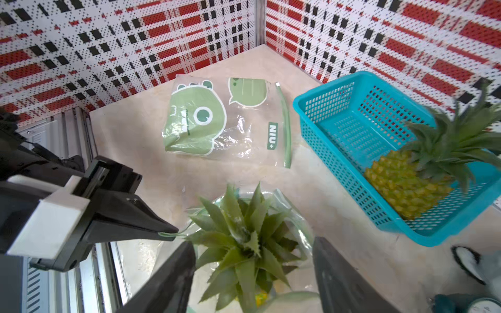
Where does the pineapple located at (413, 176) sit laterally compared with the fingertips (centimetres)? Reply in plain English.
I need to move sideways to line up with the pineapple located at (413, 176), and the move is 25.1 cm right.

The pineapple located at (413, 176): how far in front of the fingers, along the direction the hand points (centimetres)? Reply in plain English.
Projected onto the approach axis, the distance from the fingertips to the pineapple located at (413, 176) comes to 17.1 cm.

